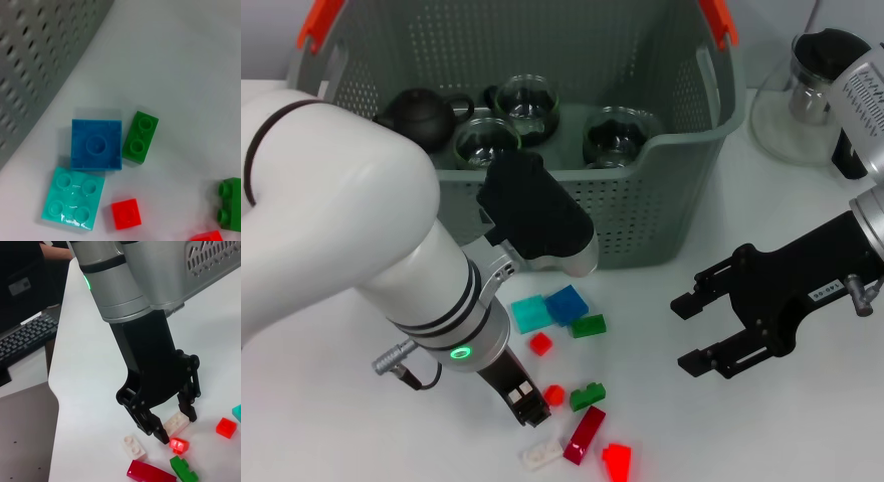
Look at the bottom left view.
Looking at the point at (104, 468) and the point at (142, 313), the camera sits closer to the point at (142, 313).
Of the point at (77, 315) and the red block located at (179, 445), the lower depth value goes to the red block located at (179, 445).
The point at (26, 306) appears at a camera distance of 79.5 cm.
The vector from the red block located at (179, 445) to the point at (142, 313) has a length of 15.9 cm.
